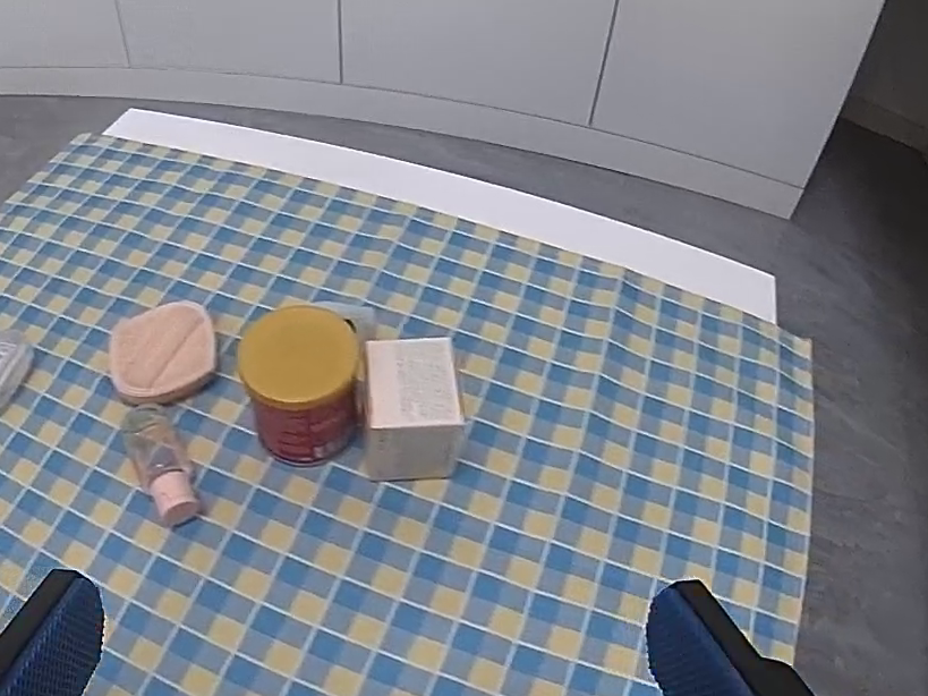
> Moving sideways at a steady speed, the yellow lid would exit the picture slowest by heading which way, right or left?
Right.
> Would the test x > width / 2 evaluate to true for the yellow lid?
No.
